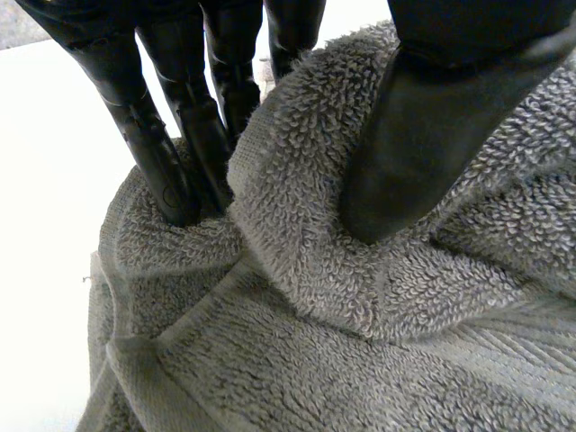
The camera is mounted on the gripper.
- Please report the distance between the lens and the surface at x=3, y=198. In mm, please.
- It's roughly 282 mm from the lens.
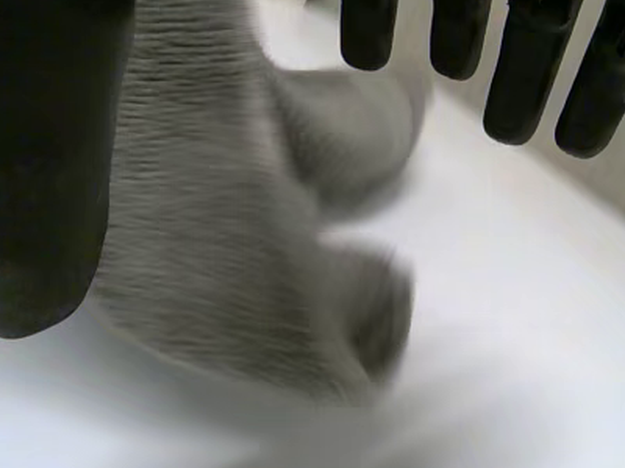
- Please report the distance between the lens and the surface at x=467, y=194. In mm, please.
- It's roughly 529 mm from the lens.
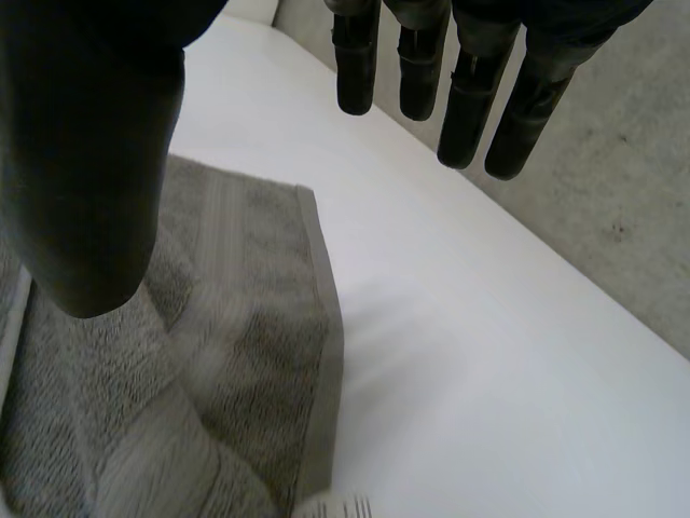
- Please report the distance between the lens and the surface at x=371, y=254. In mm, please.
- It's roughly 417 mm from the lens.
